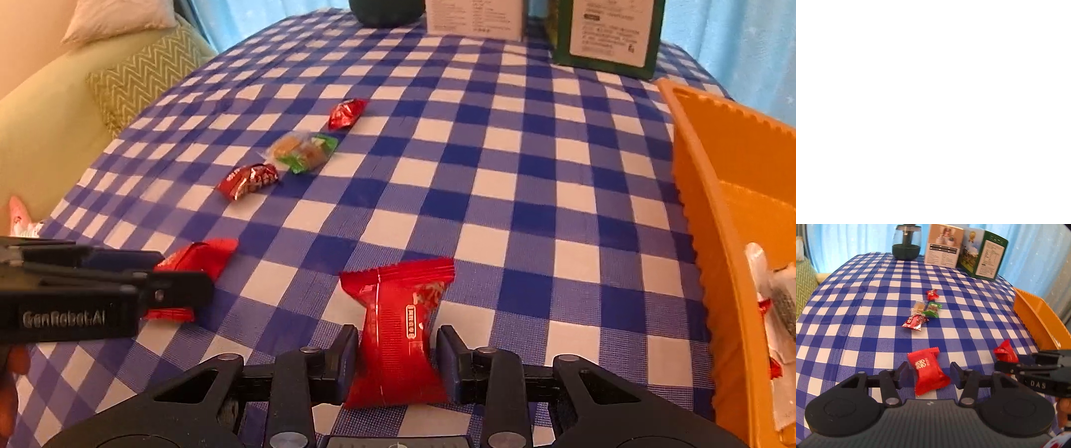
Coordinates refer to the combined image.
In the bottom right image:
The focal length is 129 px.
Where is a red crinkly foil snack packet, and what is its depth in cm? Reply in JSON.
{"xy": [929, 372], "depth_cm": 14.3}
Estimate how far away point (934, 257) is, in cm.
44.8
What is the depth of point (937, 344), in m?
0.209
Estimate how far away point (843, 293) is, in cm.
25.8
